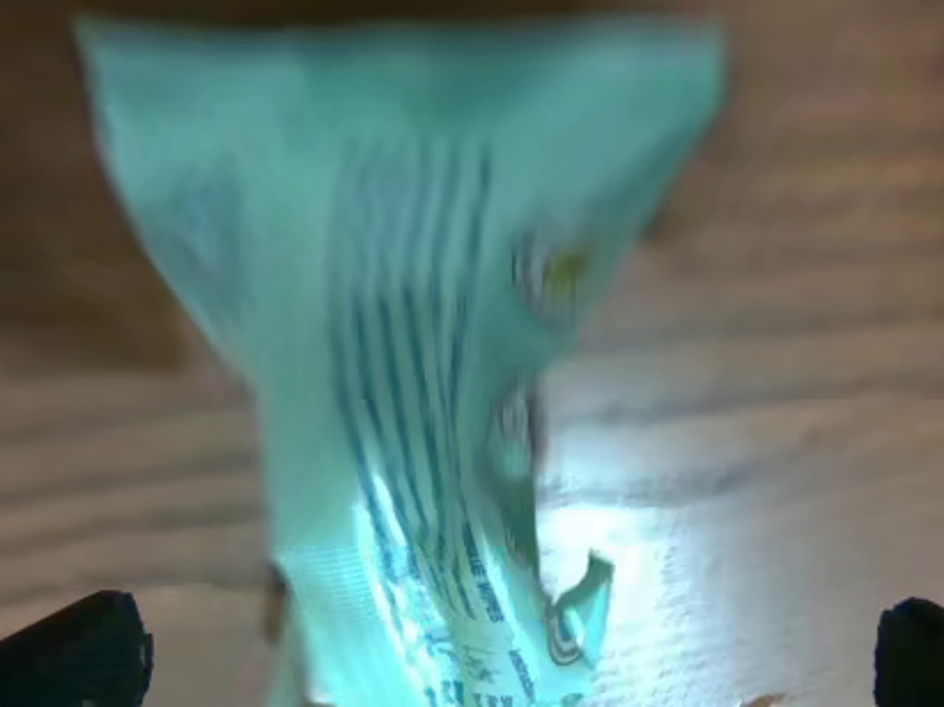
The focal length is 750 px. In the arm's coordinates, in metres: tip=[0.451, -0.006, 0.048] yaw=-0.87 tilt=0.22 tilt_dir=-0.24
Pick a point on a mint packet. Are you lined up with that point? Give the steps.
Mint packet: pixel (375, 150)
Going straight down, the gripper lands at: (500, 630)
Gap right in the picture ≈ -0.013 m
Gap up in the picture ≈ 0.059 m
Picture right, in the arm's axes = (cos(yaw), sin(yaw)) = (cos(-0.87), sin(-0.87)) = (0.645, -0.764)
Picture up, in the arm's axes = (-sin(yaw), cos(yaw)) = (0.764, 0.645)
Move = gap right × picture right + gap up × picture up = -0.013 × (0.645, -0.764) + 0.059 × (0.764, 0.645) = (0.037, 0.048) m
Target = tip + move = (0.451, -0.006) + (0.037, 0.048) = (0.488, 0.042) m
Length of the move = √(0.037² + 0.048²) = 0.061 m
Lined up (within 0.02 m)? 0.061 ≥ 0.02, so no
